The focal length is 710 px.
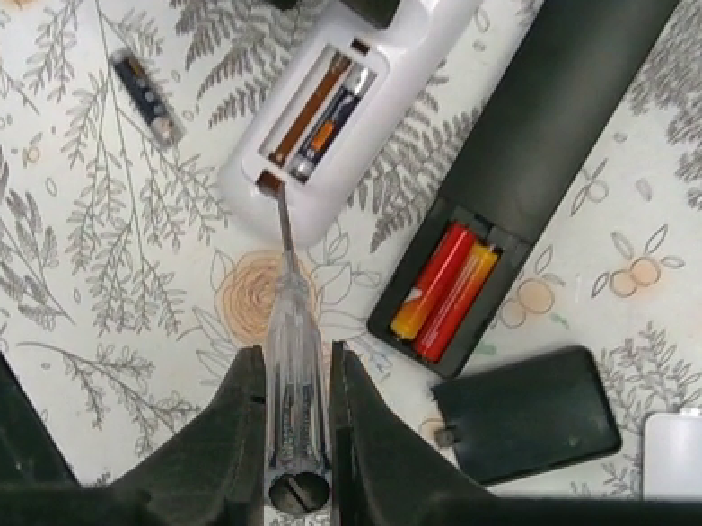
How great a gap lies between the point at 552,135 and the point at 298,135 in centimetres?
8.5

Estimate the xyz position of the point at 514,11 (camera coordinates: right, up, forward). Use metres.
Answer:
(0.057, 0.088, 0.252)

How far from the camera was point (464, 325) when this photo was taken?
9.64 inches

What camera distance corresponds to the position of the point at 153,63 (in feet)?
0.921

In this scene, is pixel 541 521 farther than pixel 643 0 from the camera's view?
No

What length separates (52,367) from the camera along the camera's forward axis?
0.290 m

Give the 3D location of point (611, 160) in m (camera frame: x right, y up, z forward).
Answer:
(0.088, 0.035, 0.245)

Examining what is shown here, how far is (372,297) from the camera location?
262mm

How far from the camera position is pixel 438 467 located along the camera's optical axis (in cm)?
8.7

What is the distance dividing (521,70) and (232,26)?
0.112 m

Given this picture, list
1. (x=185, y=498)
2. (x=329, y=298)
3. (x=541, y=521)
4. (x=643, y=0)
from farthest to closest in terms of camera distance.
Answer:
(x=329, y=298) → (x=643, y=0) → (x=185, y=498) → (x=541, y=521)

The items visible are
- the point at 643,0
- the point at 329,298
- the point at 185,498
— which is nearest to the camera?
the point at 185,498

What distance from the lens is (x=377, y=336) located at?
0.252 metres

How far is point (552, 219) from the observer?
24.9 cm

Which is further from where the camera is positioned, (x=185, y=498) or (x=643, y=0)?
(x=643, y=0)

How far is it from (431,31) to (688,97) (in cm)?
8.8

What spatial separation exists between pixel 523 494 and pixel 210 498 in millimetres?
201

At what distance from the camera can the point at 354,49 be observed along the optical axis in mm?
245

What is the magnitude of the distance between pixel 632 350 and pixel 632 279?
2.4cm

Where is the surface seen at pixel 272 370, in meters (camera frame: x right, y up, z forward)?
(-0.015, -0.020, 0.133)

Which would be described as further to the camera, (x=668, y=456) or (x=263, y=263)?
(x=263, y=263)

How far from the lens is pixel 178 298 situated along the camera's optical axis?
27.9cm

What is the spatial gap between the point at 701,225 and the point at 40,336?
0.257 metres
